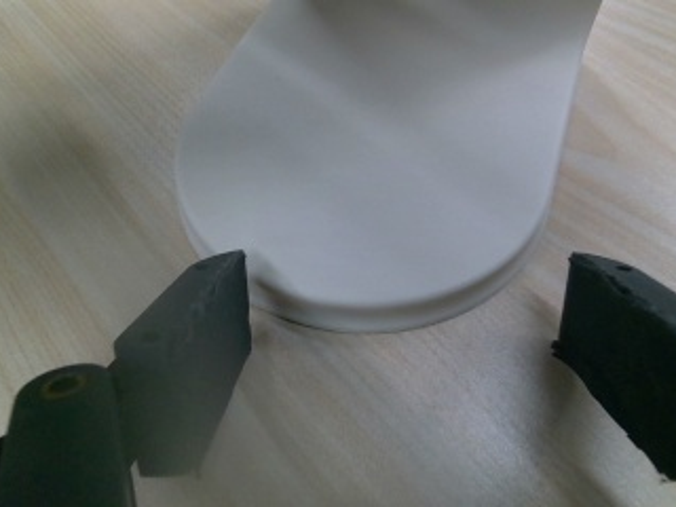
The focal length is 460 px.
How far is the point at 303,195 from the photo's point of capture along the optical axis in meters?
0.107

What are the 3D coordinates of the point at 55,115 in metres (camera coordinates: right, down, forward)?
(-0.089, -0.044, 0.149)

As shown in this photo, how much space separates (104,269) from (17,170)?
0.156 ft

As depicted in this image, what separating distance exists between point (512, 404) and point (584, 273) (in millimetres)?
35

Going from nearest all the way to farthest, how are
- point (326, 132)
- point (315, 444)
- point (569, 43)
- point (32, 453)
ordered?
point (32, 453)
point (315, 444)
point (326, 132)
point (569, 43)

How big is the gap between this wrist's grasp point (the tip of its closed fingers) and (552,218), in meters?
0.048

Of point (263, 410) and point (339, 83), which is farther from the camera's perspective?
point (339, 83)

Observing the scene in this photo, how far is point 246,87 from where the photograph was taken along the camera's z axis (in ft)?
0.439

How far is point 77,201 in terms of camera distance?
131 mm

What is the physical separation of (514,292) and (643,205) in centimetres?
5.0

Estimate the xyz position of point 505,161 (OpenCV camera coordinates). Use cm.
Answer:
(4.1, -2.3, 11.0)

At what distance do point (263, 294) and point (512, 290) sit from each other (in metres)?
0.059

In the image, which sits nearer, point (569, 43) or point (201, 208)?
point (201, 208)

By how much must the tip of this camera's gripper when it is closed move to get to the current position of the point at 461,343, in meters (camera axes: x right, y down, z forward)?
(0.014, 0.013, -0.006)

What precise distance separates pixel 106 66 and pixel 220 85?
54mm

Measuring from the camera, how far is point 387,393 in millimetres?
100

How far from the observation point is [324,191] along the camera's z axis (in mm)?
107

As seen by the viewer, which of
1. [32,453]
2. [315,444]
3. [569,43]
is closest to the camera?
[32,453]

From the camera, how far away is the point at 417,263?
0.097 metres

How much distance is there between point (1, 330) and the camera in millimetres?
110

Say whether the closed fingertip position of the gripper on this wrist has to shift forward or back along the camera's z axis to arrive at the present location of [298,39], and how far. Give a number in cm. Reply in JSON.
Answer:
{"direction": "forward", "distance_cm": 3.4}

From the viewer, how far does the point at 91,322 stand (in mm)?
111

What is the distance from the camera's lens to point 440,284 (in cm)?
10.0

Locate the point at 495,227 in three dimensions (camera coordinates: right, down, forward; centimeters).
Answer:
(3.5, -0.6, 10.0)

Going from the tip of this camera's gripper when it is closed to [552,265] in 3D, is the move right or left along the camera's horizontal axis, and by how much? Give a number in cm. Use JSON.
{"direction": "right", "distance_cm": 3.9}
